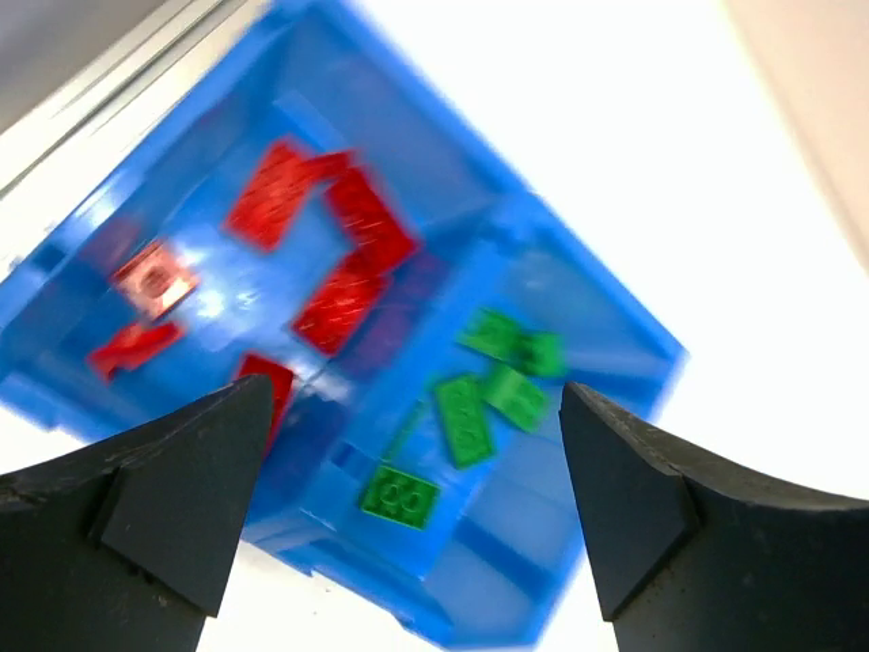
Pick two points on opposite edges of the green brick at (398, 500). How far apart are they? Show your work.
Actual size ≈ 3.1 cm
Edge pixels: (392, 519), (408, 474)
Size in pixels = √((408 − 392)² + (519 − 474)²) = 48 px
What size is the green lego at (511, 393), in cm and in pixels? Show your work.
Actual size ≈ 5.0 cm
Edge pixels: (489, 376), (540, 417)
Size in pixels = √((540 − 489)² + (417 − 376)²) = 65 px
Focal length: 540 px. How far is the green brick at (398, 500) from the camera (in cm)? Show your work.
Depth = focal length × actual size ÷ size in pixels = 540 × 3.1 ÷ 48 = 34.9 cm
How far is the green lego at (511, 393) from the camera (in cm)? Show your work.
Depth = focal length × actual size ÷ size in pixels = 540 × 5.0 ÷ 65 = 41.5 cm
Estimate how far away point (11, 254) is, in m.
0.286
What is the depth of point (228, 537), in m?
0.121
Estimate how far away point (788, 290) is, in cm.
57.0
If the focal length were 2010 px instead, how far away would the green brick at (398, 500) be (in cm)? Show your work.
Depth = focal length × actual size ÷ size in pixels = 2010 × 3.1 ÷ 48 = 129.8 cm
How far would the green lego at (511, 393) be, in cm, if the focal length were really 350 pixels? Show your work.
Depth = focal length × actual size ÷ size in pixels = 350 × 5.0 ÷ 65 = 26.9 cm
